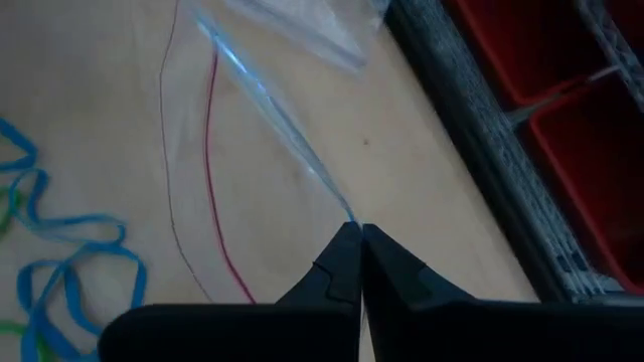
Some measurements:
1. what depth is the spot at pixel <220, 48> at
About 10.6 inches.
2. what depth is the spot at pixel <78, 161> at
About 8.3 inches.
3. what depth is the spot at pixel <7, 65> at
About 8.4 inches.
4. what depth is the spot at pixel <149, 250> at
About 8.3 inches.
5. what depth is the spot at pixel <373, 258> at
About 3.1 inches.
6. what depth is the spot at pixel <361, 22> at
About 12.7 inches.
